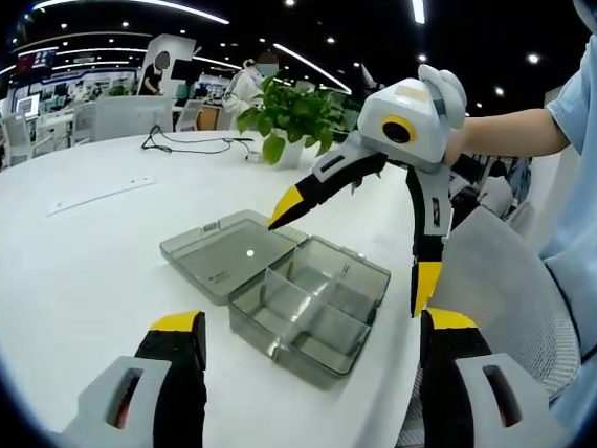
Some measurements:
Where along the depth axis is the box at [245, 261], counting from the camera? Tell me briefly.
Answer: 247 mm.
Can you tell how far the surface at [344, 217] is from the camera? Tell me briefly.
Answer: Maybe 488 mm.
In this picture, how far from the camera is the surface at [304, 296]? Answer in a sentence.
Answer: It's 193 mm away.
Is the surface at [131, 281] more distant from the camera than 400 mm?
Answer: No.
depth of the surface at [197, 297] relative to the surface at [418, 259], how much more
Tell me briefly.
Answer: About 55 mm.
How much distance separates the camera from the surface at [374, 312]? Answer in a sentence.
Answer: I'd estimate 195 mm.
What's the 3D distance the surface at [131, 281] to the surface at [344, 217]? Tell me briefly.
Answer: Around 424 mm, point to point.
